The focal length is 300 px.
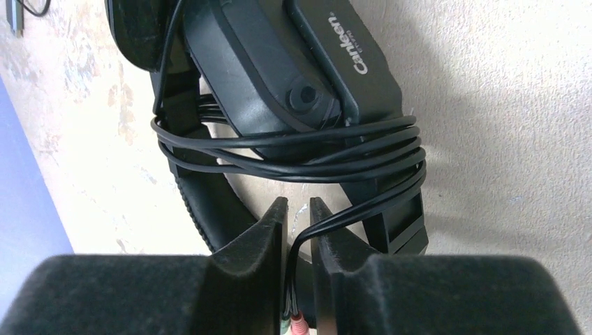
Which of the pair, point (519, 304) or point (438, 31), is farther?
point (438, 31)

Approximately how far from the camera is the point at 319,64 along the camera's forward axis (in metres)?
0.099

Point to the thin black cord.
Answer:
(401,150)

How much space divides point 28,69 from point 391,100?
0.433 metres

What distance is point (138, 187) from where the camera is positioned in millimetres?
294

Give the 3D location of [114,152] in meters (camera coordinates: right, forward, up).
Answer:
(-0.185, 0.298, 0.020)

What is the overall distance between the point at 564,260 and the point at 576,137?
0.051 metres

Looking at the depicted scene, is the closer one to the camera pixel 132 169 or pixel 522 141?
pixel 522 141

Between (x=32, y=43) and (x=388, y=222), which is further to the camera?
(x=32, y=43)

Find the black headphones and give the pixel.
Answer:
[307,77]

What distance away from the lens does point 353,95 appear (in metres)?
0.094

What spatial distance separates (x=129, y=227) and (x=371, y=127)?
1.087 ft

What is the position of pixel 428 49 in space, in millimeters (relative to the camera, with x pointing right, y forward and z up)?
(53, 125, 51)

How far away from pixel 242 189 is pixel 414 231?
12.8 centimetres

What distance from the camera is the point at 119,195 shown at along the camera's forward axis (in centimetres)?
32.3

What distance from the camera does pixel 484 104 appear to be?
0.394ft

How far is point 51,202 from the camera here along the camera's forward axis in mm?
489

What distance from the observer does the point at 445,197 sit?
0.140 meters

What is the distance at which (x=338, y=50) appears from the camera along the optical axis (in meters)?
0.098
